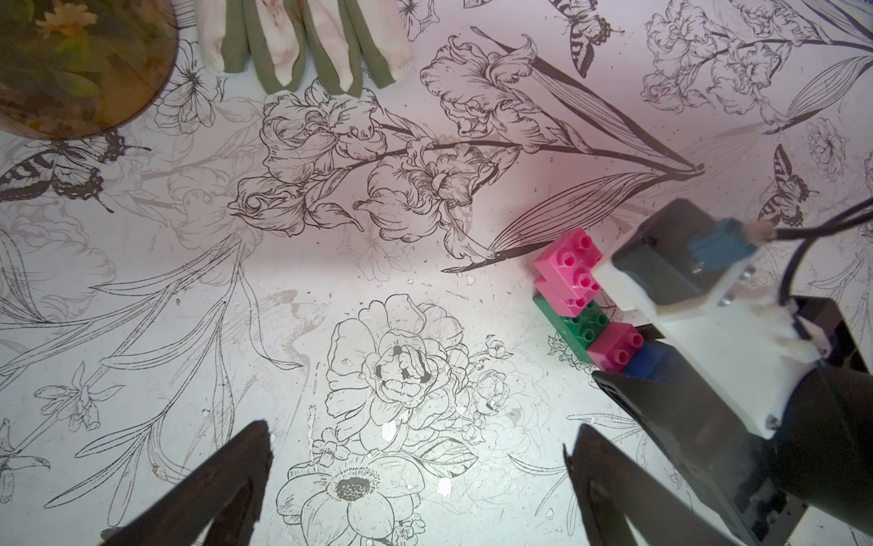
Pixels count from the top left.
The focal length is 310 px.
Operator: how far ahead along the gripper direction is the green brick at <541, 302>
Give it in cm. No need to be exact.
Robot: 14 cm
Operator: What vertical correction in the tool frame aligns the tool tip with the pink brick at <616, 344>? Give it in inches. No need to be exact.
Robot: Down 2 in
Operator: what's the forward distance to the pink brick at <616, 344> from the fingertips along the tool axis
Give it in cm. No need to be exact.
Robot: 10 cm
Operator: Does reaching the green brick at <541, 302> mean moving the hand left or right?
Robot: Right
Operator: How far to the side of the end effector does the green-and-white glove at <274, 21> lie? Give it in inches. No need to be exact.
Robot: Left 4 in
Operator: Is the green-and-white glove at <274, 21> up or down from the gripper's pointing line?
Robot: Up
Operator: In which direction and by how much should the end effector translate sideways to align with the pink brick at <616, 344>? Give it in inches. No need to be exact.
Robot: Right 5 in
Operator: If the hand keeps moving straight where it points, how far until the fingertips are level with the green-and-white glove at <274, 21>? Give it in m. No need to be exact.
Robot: 0.21 m
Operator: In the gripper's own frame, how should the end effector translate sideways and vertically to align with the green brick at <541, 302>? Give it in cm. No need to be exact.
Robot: Right 9 cm; down 4 cm
